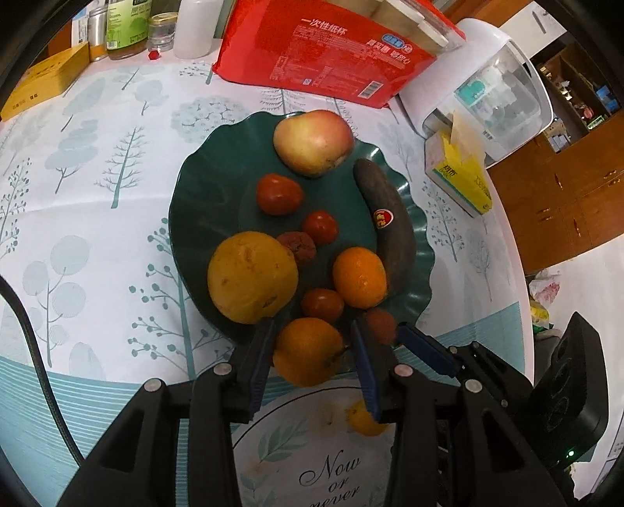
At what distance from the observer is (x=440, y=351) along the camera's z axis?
14.7 cm

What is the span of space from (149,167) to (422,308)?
278 mm

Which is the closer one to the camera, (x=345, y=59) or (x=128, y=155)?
(x=128, y=155)

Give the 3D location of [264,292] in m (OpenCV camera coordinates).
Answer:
(-0.024, 0.015, 0.124)

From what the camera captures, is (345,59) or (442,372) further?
(345,59)

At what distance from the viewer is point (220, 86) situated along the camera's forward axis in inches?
8.76

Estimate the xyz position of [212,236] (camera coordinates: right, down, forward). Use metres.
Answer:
(-0.069, -0.020, 0.159)

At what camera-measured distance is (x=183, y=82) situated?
20.4 cm

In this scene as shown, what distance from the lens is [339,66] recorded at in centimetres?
22.9

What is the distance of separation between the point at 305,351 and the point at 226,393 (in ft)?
0.152

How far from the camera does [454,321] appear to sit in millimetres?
257

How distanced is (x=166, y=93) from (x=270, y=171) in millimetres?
178

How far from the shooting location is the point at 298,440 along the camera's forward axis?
150 millimetres

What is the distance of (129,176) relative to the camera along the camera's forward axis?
15.3 centimetres

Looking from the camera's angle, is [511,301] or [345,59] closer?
[345,59]

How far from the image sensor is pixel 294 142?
17.1cm

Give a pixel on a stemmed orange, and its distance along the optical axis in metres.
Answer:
(308, 351), 0.106 metres

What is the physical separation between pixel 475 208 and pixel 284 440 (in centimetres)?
43.0

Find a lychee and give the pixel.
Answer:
[380,326]
